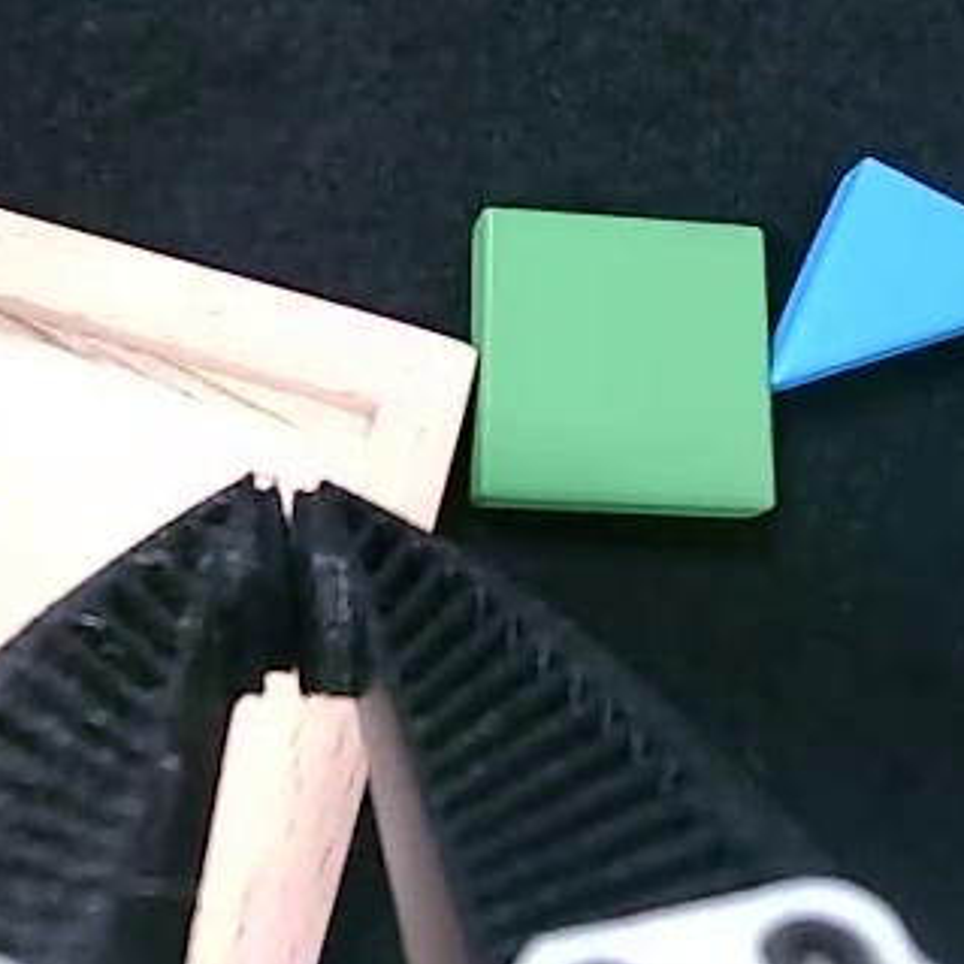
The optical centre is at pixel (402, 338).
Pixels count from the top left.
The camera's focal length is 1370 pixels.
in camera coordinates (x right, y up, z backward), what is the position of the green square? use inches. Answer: (1.0, 0.0, -6.5)
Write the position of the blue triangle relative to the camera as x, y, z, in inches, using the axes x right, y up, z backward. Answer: (2.5, 0.3, -6.8)
